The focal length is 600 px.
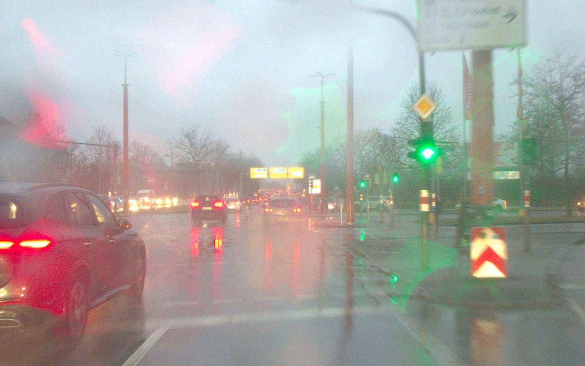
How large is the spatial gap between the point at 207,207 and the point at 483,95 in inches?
875

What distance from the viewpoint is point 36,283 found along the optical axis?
489 centimetres

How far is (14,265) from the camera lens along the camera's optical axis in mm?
4890

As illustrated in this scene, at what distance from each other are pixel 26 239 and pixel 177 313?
3255 millimetres

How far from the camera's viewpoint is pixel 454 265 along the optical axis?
9.45m

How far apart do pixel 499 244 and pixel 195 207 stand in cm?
2385

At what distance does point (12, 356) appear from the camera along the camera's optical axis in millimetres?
4780

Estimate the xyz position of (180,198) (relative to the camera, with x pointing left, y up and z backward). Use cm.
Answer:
(967, -131, -5143)

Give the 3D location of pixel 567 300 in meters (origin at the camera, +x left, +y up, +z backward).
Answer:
(-4.15, -1.68, -8.94)

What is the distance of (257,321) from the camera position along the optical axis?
299 inches

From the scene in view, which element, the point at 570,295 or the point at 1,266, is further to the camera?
the point at 570,295

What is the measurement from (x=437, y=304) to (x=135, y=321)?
4.73 m

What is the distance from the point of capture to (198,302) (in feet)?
28.9

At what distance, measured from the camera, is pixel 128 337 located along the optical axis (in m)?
6.87

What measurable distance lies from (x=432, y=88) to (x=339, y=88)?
202cm

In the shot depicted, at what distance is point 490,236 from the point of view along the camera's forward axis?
937 cm

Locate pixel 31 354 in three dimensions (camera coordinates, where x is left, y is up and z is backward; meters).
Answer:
(2.15, -1.34, -4.90)

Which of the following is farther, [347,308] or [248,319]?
[347,308]

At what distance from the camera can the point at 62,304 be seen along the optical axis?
517cm

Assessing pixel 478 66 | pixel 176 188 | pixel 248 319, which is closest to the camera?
pixel 248 319

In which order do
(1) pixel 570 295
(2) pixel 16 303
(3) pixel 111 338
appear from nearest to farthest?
(2) pixel 16 303, (3) pixel 111 338, (1) pixel 570 295

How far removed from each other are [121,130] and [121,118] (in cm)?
488

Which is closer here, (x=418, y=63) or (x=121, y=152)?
(x=418, y=63)
